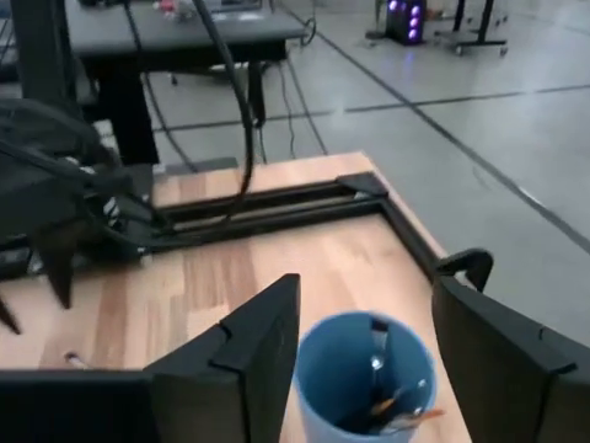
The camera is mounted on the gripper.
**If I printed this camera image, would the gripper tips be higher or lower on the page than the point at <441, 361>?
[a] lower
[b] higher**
[b]

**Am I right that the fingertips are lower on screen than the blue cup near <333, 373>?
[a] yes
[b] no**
[b]

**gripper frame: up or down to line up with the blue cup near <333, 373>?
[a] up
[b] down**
[b]

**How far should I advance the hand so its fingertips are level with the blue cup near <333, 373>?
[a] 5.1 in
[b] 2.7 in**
[a]

